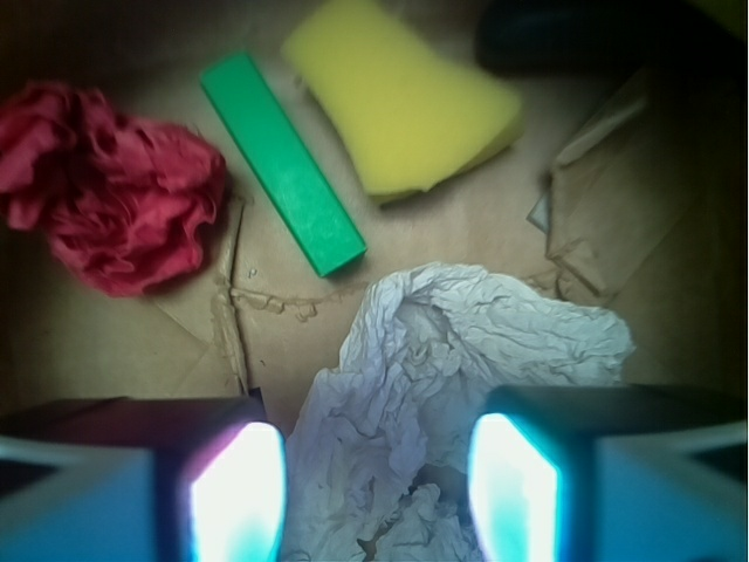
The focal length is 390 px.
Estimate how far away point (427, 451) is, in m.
0.108
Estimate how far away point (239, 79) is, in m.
0.098
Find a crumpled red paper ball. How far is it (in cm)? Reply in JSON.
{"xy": [111, 187], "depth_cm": 9.7}
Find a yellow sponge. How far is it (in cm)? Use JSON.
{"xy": [398, 105], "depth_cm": 9.8}
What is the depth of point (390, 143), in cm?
9.9
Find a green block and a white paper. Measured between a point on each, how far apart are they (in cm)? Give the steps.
Green block: at (281, 162), depth ≈ 9.8 cm
White paper: at (445, 398), depth ≈ 10.6 cm
Gap across the image ≈ 7.6 cm
Depth gap = 10.6 - 9.8 = 0.8 cm
Total distance = √(gap across the image² + depth gap²) = √(7.6² + 0.8²) = 7.6 cm
